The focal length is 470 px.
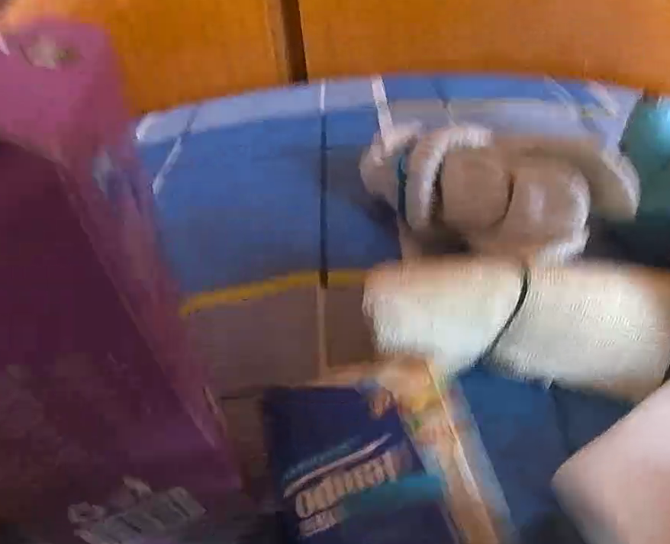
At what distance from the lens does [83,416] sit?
0.251ft

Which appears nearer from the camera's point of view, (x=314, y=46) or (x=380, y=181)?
(x=380, y=181)

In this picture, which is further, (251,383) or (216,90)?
(216,90)

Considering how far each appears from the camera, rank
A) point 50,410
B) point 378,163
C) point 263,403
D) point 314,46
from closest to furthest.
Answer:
point 50,410 → point 263,403 → point 378,163 → point 314,46

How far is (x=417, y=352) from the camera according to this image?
0.140m

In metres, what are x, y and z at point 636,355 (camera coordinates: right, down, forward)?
(0.101, 0.024, 0.133)

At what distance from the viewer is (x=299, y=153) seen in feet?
0.894

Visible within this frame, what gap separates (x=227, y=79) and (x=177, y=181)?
0.473 ft

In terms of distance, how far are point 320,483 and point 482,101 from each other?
28.6cm

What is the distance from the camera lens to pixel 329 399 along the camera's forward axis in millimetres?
128

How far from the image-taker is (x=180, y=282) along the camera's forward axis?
208 mm

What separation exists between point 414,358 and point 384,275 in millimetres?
27

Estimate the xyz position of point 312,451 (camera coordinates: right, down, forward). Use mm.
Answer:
(-7, 47, 117)

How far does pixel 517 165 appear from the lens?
16.1 cm

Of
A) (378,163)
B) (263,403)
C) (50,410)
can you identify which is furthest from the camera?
(378,163)

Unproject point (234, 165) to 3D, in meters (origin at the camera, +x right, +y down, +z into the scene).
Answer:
(-0.060, -0.065, 0.273)

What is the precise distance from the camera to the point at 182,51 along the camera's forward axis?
34.4 cm

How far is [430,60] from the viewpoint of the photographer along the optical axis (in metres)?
0.365

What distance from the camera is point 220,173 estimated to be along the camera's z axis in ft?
0.883

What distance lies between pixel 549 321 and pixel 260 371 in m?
0.102

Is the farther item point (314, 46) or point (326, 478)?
point (314, 46)

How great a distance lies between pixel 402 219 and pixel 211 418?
0.459ft
